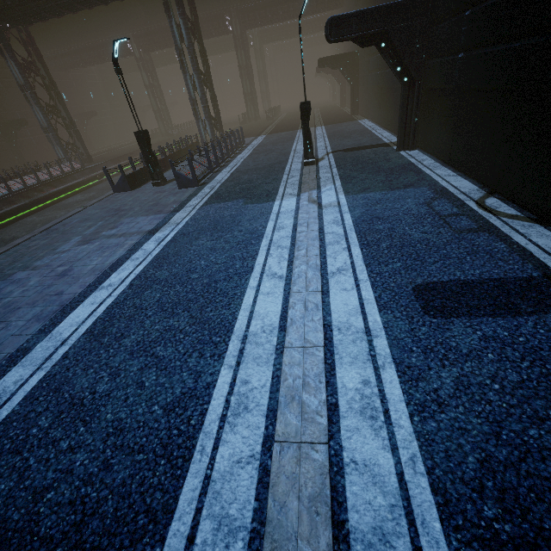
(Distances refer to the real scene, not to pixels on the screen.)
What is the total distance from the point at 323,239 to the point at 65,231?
9492 mm

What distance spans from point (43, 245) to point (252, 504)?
10399mm

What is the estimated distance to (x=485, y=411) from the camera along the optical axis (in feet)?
9.17

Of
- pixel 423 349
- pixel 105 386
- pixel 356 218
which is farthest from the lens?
pixel 356 218

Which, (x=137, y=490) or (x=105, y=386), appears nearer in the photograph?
(x=137, y=490)

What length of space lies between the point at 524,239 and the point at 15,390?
884 centimetres

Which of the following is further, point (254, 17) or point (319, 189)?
point (254, 17)

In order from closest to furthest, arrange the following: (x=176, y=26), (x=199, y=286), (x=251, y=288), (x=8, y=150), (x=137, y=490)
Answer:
(x=137, y=490) < (x=251, y=288) < (x=199, y=286) < (x=176, y=26) < (x=8, y=150)

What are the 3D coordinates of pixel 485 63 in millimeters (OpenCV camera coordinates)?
(5172, -5215, 6770)

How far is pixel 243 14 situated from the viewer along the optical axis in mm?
32719

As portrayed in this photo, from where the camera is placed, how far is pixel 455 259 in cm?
499

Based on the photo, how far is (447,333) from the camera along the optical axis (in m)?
3.66

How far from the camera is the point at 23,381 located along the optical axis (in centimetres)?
412

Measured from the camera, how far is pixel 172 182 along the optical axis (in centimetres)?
1423

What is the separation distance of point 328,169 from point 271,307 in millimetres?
8843

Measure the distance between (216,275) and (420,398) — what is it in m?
4.22

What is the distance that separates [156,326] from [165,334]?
13.0 inches

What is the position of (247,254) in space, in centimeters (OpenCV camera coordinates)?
(-65, -49, 638)

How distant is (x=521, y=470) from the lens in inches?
92.9

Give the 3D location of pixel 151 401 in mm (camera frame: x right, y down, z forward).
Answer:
(-1566, 1599, 3492)

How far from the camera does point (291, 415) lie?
3043mm

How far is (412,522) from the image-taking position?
2.20m

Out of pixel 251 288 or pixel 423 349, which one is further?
pixel 251 288
